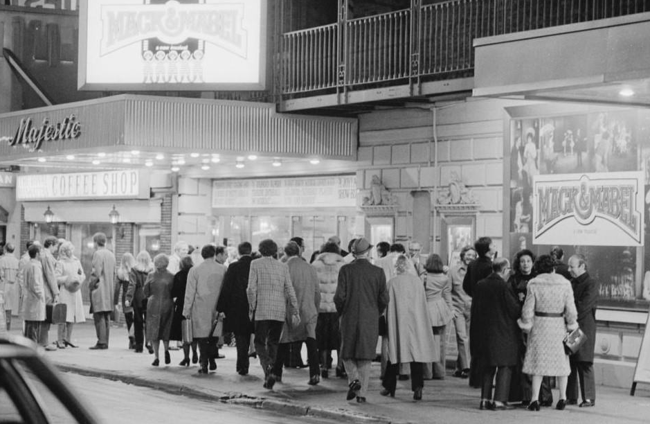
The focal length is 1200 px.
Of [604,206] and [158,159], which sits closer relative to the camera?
[604,206]

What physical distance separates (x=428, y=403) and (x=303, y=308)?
271 cm

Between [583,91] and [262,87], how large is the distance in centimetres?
975

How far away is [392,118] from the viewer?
2276cm

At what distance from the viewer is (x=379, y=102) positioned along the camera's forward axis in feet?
70.7

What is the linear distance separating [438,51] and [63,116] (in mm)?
7606

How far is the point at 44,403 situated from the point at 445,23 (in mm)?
18198

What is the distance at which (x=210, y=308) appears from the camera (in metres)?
18.2

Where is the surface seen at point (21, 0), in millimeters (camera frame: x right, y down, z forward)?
(-9637, -6708, 38230)

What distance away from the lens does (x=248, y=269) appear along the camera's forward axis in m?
17.8

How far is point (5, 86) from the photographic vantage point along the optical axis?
3000cm

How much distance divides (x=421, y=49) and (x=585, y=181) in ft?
14.8

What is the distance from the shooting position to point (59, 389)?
486 cm

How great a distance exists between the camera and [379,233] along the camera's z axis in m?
23.1

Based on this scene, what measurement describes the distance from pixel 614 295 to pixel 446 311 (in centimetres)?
247

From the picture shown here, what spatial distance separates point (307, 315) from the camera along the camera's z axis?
17114mm

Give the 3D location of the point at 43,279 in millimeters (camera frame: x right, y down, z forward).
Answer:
(-5007, 1202, 21519)

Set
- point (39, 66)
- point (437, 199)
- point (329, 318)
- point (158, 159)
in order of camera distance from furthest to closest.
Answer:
point (39, 66), point (158, 159), point (437, 199), point (329, 318)

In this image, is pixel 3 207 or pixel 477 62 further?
pixel 3 207

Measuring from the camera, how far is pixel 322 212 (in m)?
25.2

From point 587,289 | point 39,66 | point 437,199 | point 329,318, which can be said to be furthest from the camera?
point 39,66

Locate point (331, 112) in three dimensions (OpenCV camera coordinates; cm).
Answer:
(14, -195, 2355)

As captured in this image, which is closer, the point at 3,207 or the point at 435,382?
the point at 435,382
